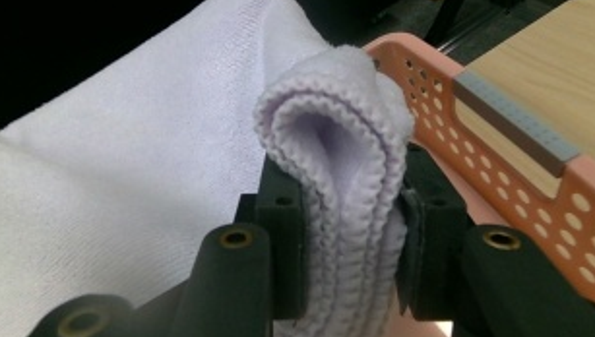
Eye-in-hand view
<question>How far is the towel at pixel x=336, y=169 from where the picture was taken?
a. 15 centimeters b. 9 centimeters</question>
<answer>b.</answer>
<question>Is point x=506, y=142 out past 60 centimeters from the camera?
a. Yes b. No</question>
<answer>b.</answer>
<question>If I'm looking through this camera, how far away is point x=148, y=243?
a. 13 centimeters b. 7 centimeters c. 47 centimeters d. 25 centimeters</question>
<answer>a.</answer>
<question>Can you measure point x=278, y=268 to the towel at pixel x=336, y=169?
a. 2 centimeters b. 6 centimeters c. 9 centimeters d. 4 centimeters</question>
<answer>a.</answer>
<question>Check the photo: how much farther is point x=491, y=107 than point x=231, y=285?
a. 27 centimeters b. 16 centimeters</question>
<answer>b.</answer>
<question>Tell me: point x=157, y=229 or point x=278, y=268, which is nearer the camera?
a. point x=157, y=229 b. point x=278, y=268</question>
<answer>b.</answer>
